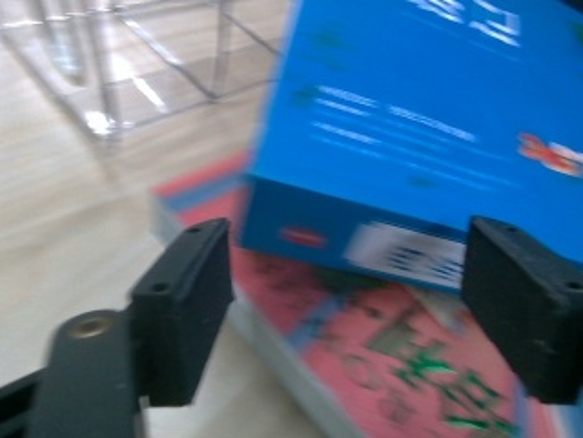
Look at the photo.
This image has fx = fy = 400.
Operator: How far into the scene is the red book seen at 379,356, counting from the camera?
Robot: Looks like 12.9 centimeters.
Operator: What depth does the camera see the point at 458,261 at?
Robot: Maybe 10.6 centimeters.
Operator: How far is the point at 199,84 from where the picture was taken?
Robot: The camera is 27.2 centimeters from the point at 199,84.
